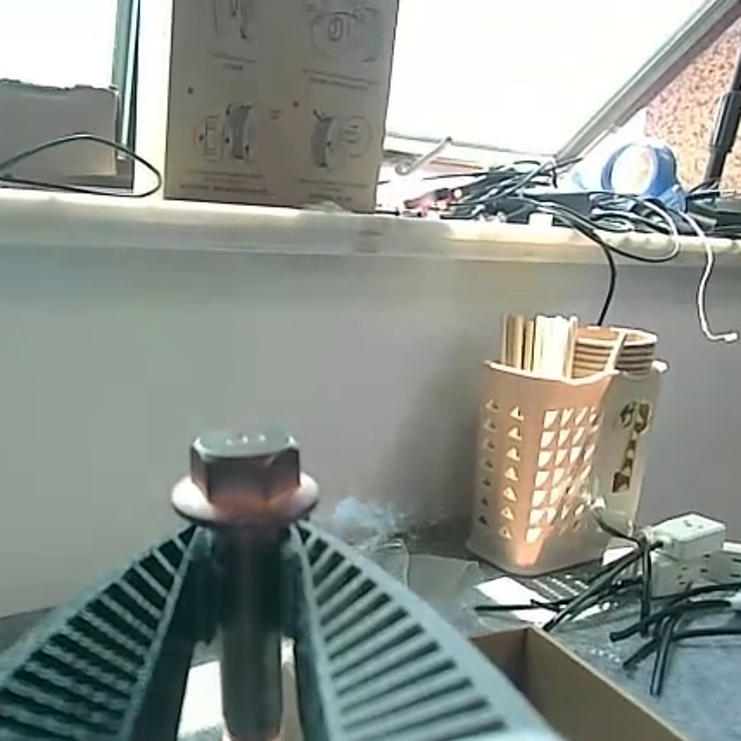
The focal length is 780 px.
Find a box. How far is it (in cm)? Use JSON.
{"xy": [263, 95], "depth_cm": 60.0}
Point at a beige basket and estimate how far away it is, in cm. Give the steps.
Position in the image: (546, 458)
Edge pixels: (555, 569), (573, 378)
Apparent size = sqrt((573 - 555)^2 + (569 - 378)^2) = 192 px
Physical size ≈ 16.5 cm
Distance from the camera = focal length * physical size / apparent size = 780 * 16.5 / 192 = 67.0 cm
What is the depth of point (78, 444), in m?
0.525
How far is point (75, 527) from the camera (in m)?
0.535
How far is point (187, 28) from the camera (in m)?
0.557
